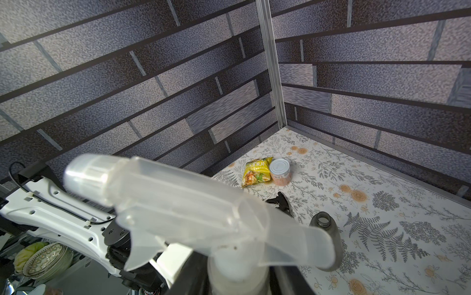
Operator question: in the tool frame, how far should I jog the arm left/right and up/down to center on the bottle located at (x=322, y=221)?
17 centimeters to the right, 19 centimeters down
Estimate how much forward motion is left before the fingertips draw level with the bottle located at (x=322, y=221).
18 centimeters
